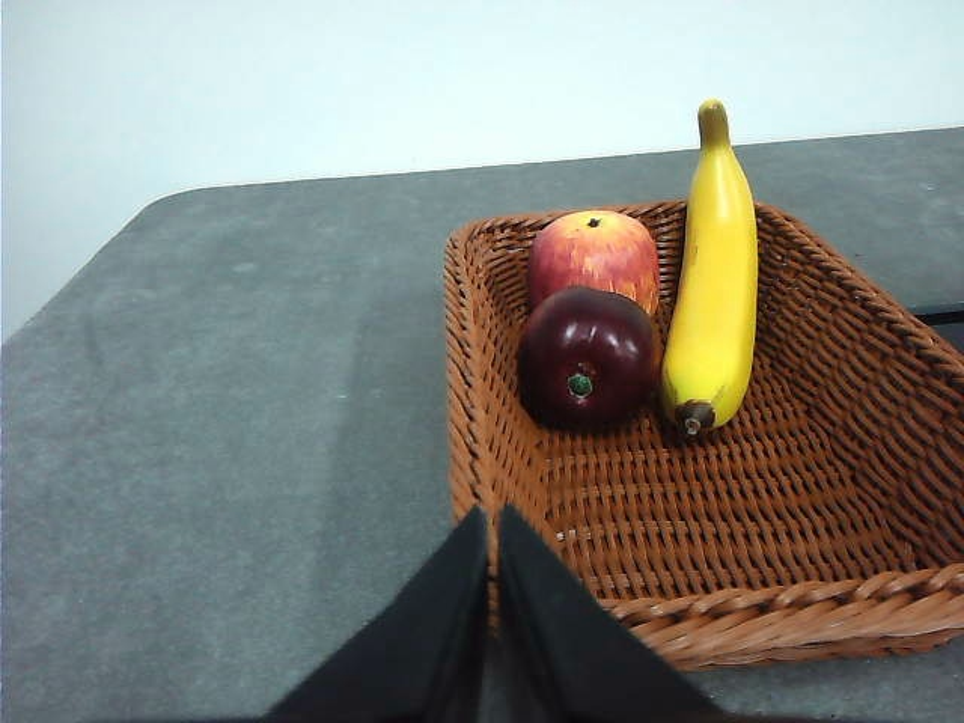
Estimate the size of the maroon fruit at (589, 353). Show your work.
Actual size ≈ 6.4 cm
Edges: (589, 288), (589, 430)
Size in pixels = 430 − 288 = 142 px
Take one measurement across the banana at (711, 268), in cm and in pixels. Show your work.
Actual size ≈ 3.7 cm
Edges: (682, 265), (757, 275)
Size in pixels = √((757 − 682)² + (275 − 265)²) = 76 px
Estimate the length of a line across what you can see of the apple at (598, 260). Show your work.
Actual size ≈ 6.4 cm
Edges: (531, 257), (657, 263)
Size in pixels = √((657 − 531)² + (263 − 257)²) = 126 px
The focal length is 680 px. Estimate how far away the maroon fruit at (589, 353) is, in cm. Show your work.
Distance from the camera = focal length × actual size / size in pixels = 680 × 6.4 / 142 = 30.6 cm
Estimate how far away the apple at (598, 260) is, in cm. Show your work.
Distance from the camera = focal length × actual size / size in pixels = 680 × 6.4 / 126 = 34.5 cm
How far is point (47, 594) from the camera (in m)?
0.264
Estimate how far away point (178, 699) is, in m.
0.225
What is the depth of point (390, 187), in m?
0.668
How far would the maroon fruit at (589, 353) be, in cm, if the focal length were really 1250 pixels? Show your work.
Distance from the camera = focal length × actual size / size in pixels = 1250 × 6.4 / 142 = 56.3 cm
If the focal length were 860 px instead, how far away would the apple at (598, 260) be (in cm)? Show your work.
Distance from the camera = focal length × actual size / size in pixels = 860 × 6.4 / 126 = 43.7 cm
